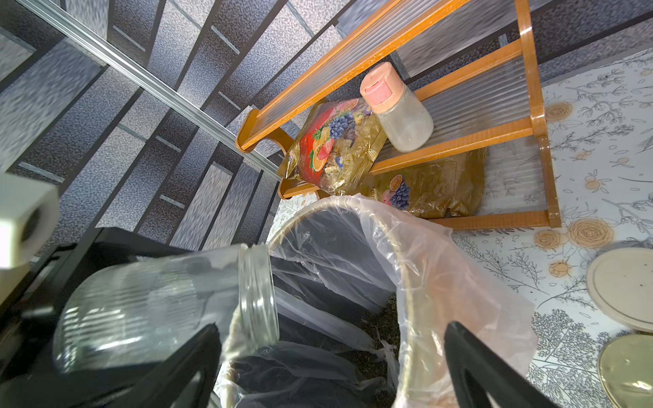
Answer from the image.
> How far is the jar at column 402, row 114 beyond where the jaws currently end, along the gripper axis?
263 mm.
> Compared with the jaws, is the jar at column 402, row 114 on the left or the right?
Right.
